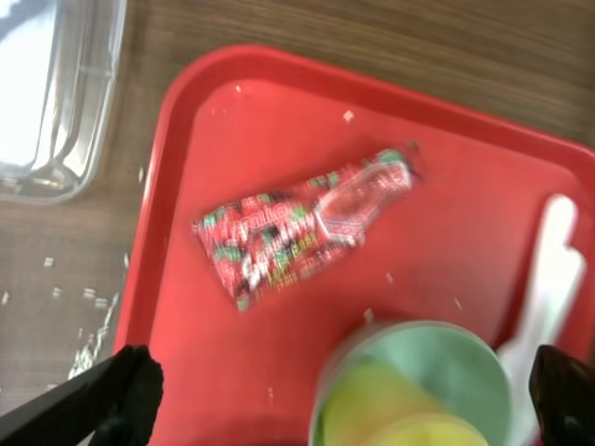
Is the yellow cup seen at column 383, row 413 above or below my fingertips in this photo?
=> below
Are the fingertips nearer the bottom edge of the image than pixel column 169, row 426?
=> no
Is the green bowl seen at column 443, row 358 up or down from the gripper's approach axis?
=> down
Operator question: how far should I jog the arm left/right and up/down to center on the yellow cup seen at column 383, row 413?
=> 1.7 cm right; 8.2 cm down
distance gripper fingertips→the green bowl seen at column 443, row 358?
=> approx. 15.3 cm
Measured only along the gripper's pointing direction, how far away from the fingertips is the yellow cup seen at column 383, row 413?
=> approx. 5.3 cm
